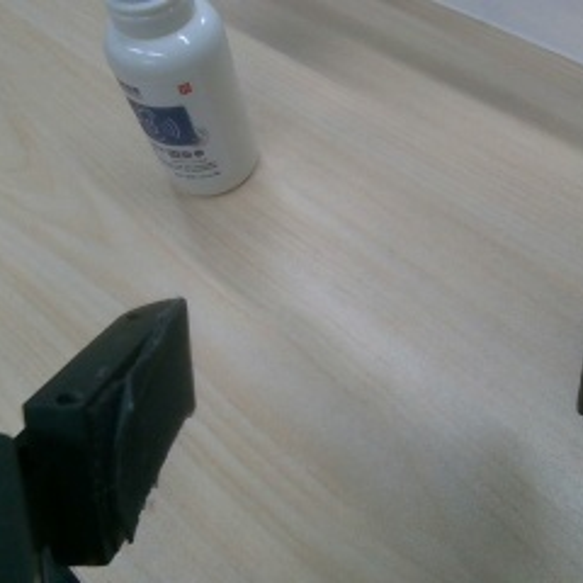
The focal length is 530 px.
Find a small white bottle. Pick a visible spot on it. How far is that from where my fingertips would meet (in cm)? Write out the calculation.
Where the fingertips would meet: pixel (378, 322), depth ~ 11.2 cm
Small white bottle: pixel (180, 103), depth ~ 13.5 cm
Ahead = object depth - fingertip depth = 13.5 - 11.2 = 2.3 cm
Right of the fingertips ~ -4.9 cm
Down from the fingertips ~ -5.5 cm
Total distance = sqrt(ahead**2 + right**2 + down**2) = sqrt(2.3**2 + (-4.9)**2 + (-5.5)**2) = 7.7 cm
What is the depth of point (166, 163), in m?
0.159
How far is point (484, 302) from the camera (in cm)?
14.5
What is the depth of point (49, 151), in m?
0.182
